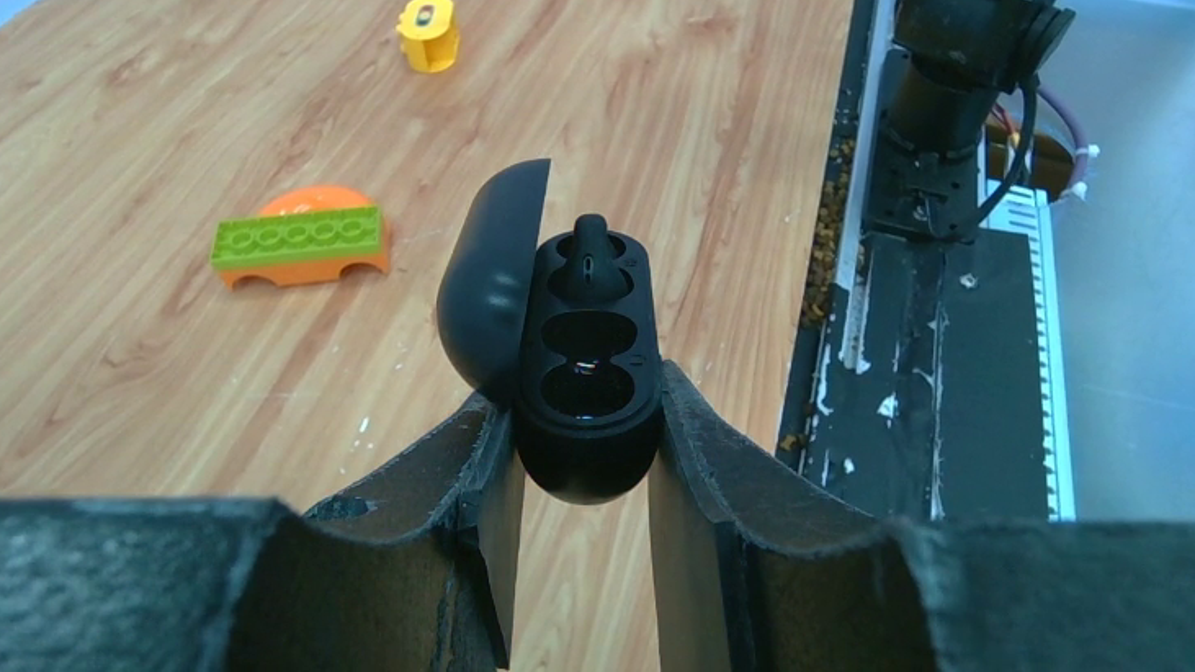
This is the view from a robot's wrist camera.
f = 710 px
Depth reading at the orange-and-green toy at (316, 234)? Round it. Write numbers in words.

sixteen inches

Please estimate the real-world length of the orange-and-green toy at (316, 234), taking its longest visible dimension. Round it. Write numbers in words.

four inches

